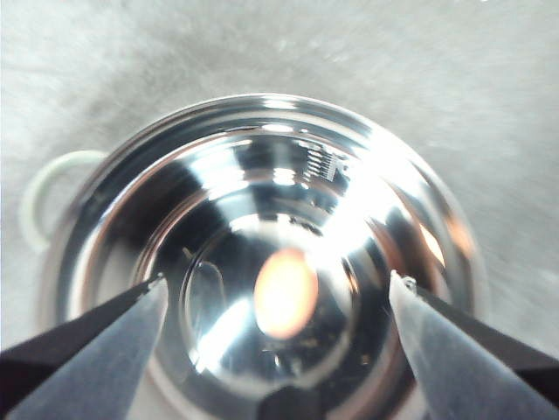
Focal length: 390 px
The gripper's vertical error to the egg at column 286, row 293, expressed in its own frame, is 0.082 m down.
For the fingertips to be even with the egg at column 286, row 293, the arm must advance 0.120 m.
